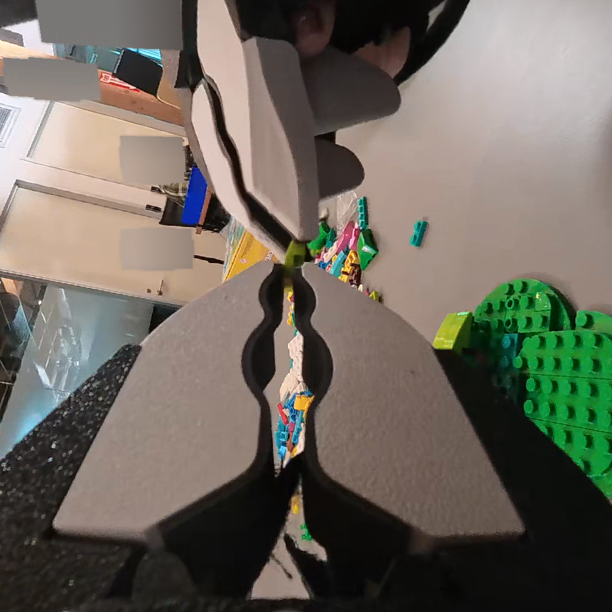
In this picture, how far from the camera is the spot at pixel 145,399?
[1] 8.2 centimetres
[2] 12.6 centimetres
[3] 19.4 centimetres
1

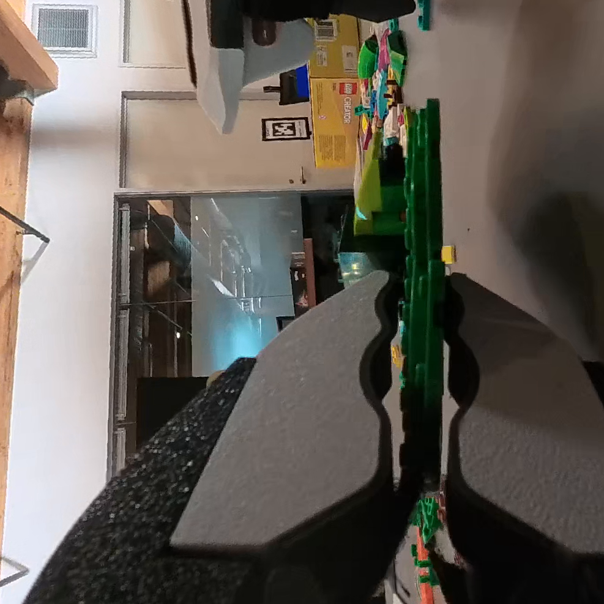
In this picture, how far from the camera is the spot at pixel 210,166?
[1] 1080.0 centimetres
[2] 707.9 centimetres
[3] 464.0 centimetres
3

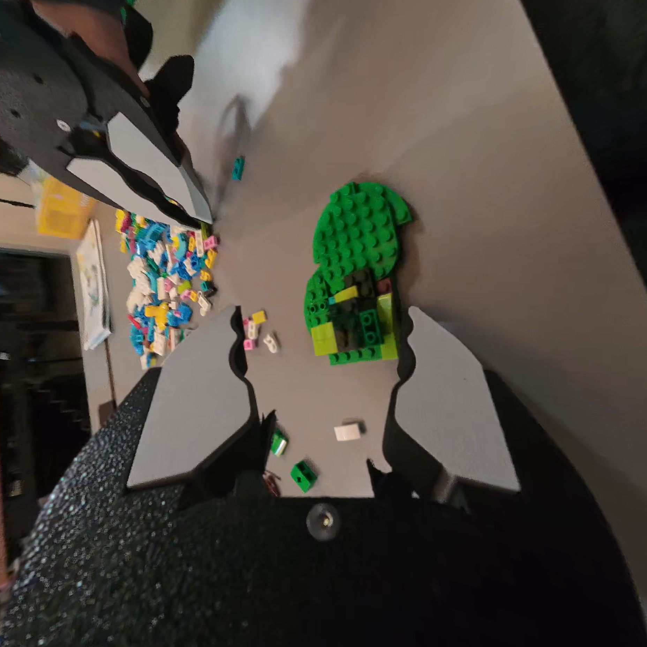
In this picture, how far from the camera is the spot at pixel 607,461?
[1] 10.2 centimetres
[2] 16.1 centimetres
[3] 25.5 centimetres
1

